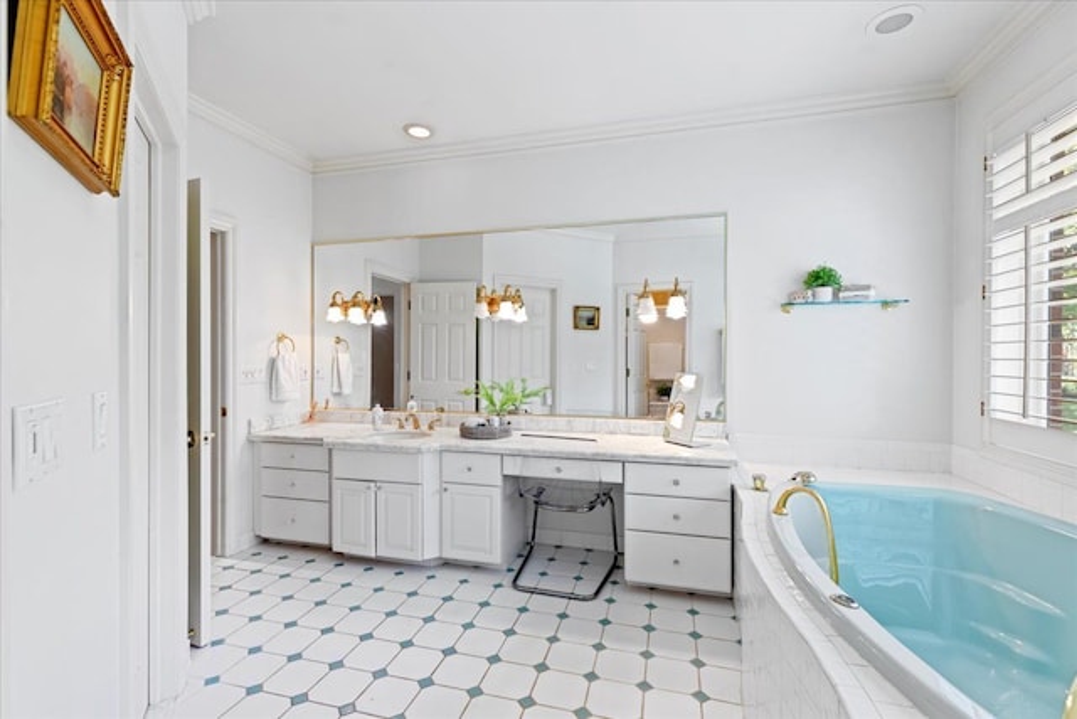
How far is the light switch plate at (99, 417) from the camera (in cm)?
106.0
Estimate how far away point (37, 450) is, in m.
0.786
